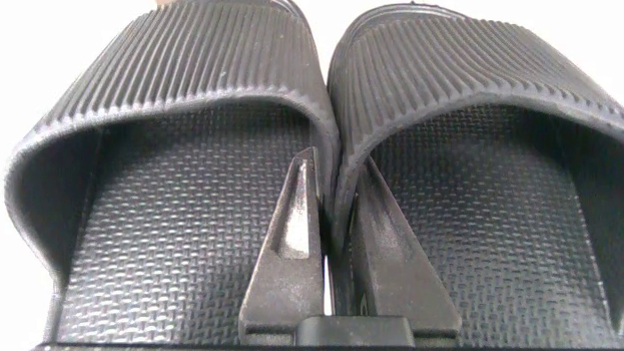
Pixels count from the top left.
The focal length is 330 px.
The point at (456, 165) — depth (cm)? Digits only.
15.3
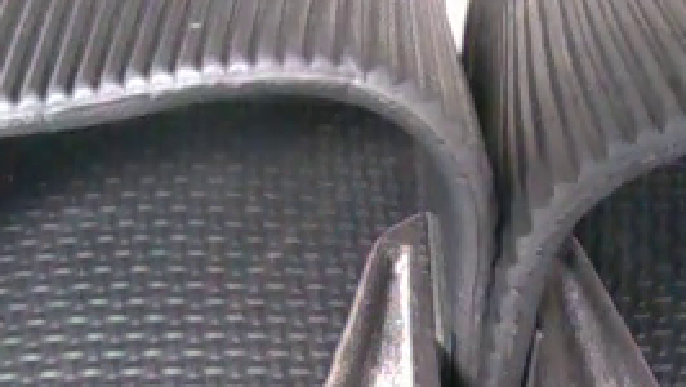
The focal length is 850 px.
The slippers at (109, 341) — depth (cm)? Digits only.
14.0
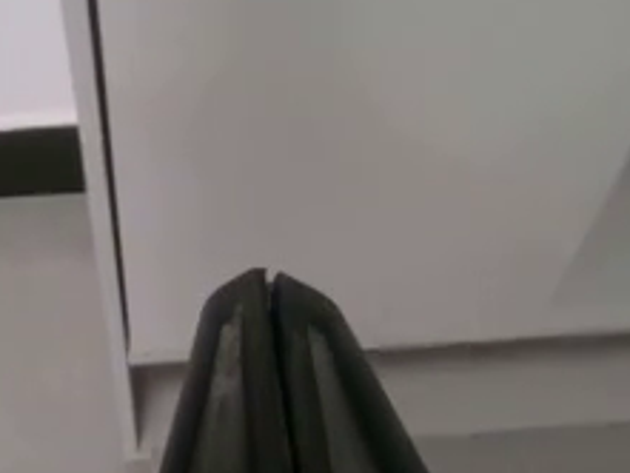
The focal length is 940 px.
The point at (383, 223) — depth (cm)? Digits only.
37.6
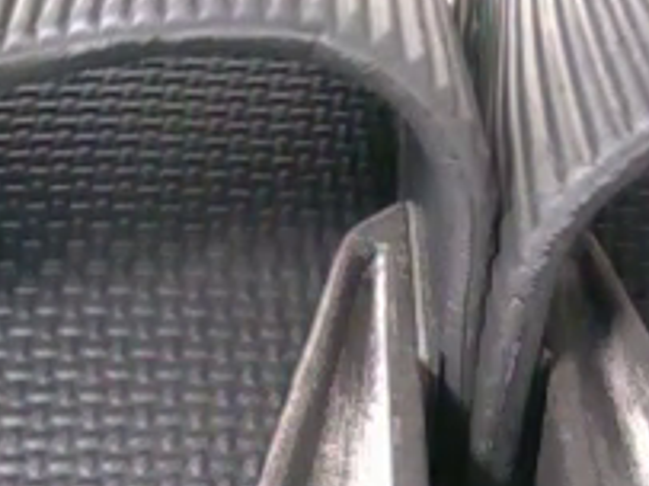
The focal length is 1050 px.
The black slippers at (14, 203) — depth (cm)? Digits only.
12.7
